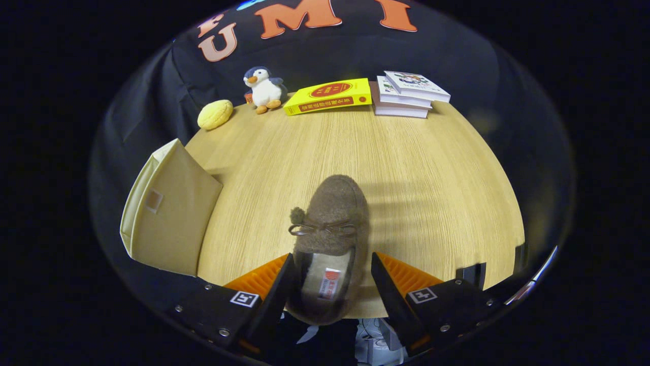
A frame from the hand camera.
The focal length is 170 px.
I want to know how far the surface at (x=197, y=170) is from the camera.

About 26.0 cm.

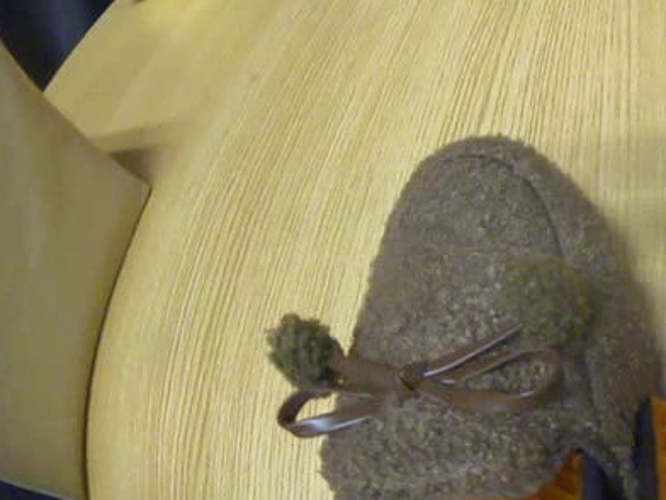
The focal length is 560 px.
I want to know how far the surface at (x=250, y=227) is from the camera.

About 30.9 cm.

